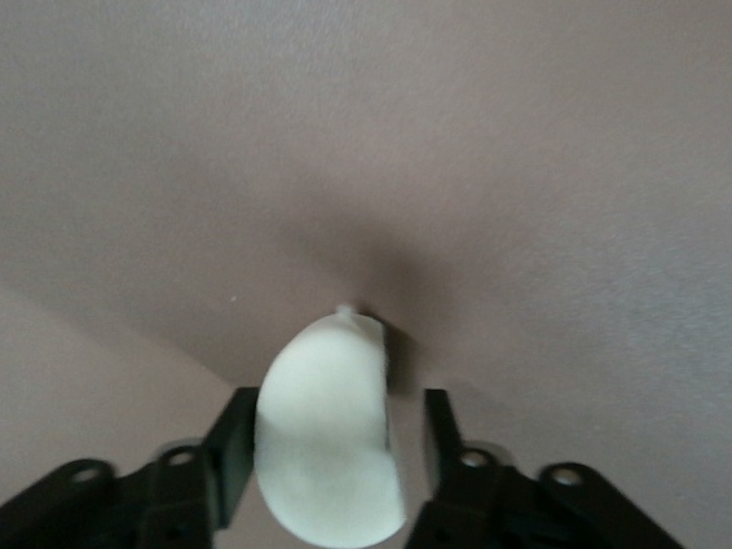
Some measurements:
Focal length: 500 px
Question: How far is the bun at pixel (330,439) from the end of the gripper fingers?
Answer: 0.032 m

